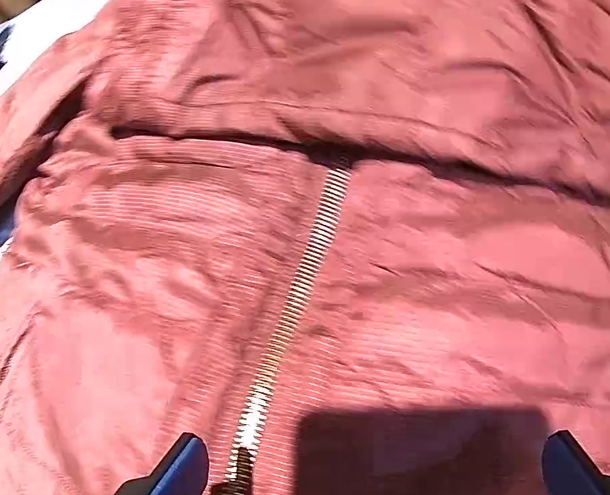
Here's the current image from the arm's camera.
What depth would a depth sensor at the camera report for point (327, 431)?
6.0 inches
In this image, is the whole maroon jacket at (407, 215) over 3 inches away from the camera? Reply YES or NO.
YES
